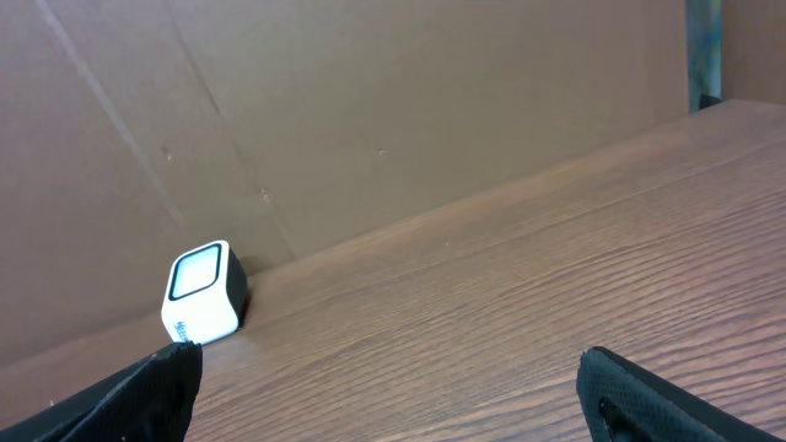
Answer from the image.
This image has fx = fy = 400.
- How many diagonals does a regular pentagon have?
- Five diagonals
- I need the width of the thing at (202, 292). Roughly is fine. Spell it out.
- Twelve centimetres.
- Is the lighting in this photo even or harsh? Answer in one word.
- Even
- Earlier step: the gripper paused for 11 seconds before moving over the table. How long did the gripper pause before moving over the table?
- 11 seconds
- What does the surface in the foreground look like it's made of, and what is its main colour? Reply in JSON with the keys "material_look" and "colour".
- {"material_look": "wood", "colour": "brown"}
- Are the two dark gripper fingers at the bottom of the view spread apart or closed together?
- Spread apart
